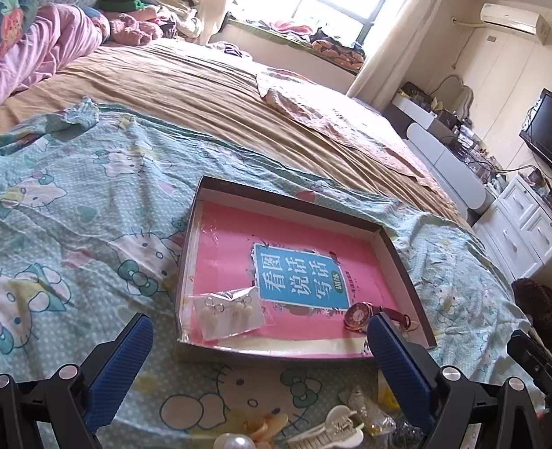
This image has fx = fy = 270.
So how far away from us is pixel (35, 191) in this picture (centimeters)?

24.3cm or so.

For this image, is the camera closer to pixel (76, 91) or not, when compared with pixel (133, 269)? Answer yes or no.

no

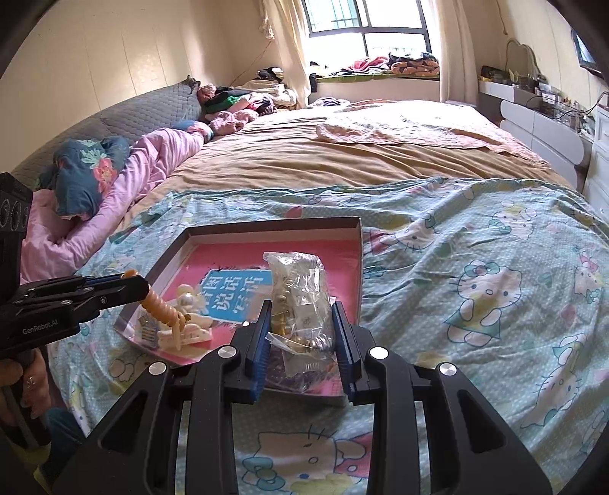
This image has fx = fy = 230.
So how far away from us is pixel (477, 399) in this picture (centimeters)?

4.5cm or so.

For this image, is the camera closer to pixel (242, 338) or not, when compared with pixel (195, 122)? Answer yes or no.

yes

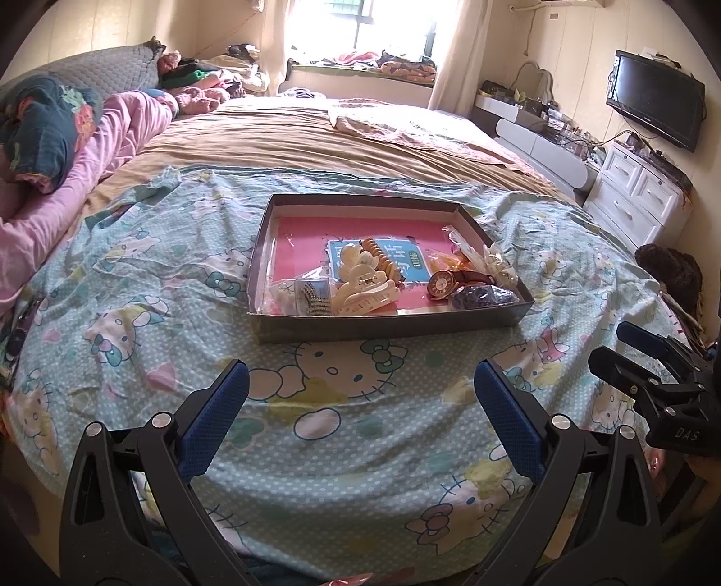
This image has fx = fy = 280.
So how far away from us is pixel (580, 210) in this picture (centimeters)?

66.1cm or so.

For this image, is the camera closer to pixel (496, 124) or not, when compared with pixel (499, 501)? Answer yes or no.

no

